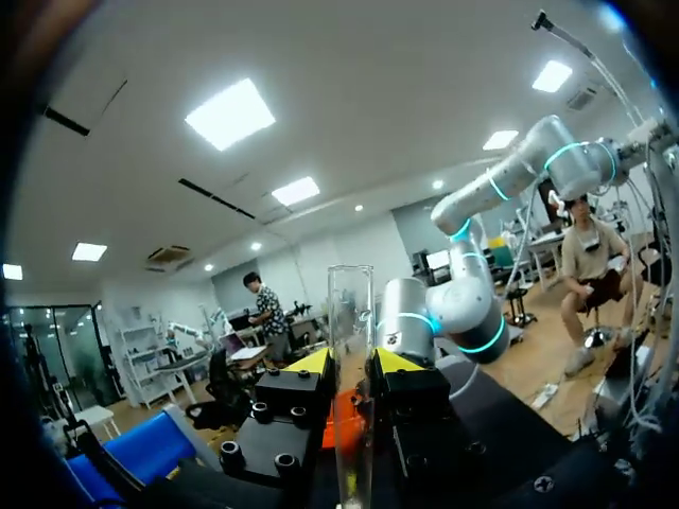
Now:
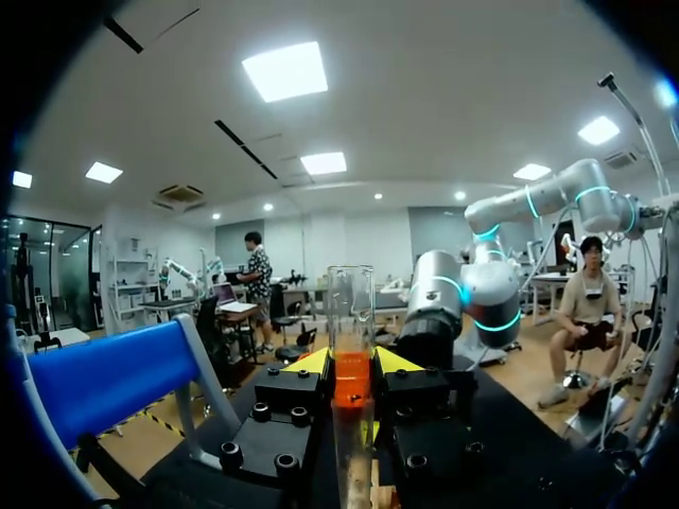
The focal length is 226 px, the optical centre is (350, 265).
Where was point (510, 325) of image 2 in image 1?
[495, 340]
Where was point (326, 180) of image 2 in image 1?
[303, 207]
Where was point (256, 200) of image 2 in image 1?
[242, 243]
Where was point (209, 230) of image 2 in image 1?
[206, 282]
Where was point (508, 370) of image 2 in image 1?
[528, 345]
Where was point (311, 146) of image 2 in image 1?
[278, 179]
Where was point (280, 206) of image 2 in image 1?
[267, 242]
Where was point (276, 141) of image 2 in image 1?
[243, 183]
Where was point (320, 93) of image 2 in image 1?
[270, 127]
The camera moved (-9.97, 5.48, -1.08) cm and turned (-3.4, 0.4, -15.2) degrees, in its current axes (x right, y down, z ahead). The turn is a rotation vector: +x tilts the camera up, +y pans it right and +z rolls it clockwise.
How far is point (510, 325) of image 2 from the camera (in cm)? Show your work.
In image 1: (495, 340)
Lens distortion: too large to triangulate
Estimated depth ≈ 32.7 cm
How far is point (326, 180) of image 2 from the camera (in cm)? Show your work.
In image 1: (303, 207)
Lens distortion: small
Without the rotation = (303, 207) rotated by (3.4, -0.4, 15.2) degrees = (319, 182)
Shift in x = 319 − 326 = -7 px, too small to triangulate
Estimated depth ≈ 375.4 cm
